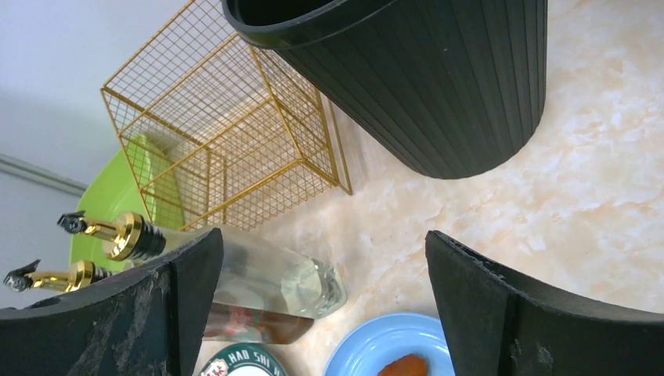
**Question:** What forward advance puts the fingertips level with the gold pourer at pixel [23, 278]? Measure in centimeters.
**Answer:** 1.6 centimeters

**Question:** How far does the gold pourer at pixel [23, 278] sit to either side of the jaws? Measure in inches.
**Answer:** 7.7 inches to the left

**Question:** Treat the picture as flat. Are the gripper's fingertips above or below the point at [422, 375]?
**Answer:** above

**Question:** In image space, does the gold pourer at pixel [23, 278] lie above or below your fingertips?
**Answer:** below

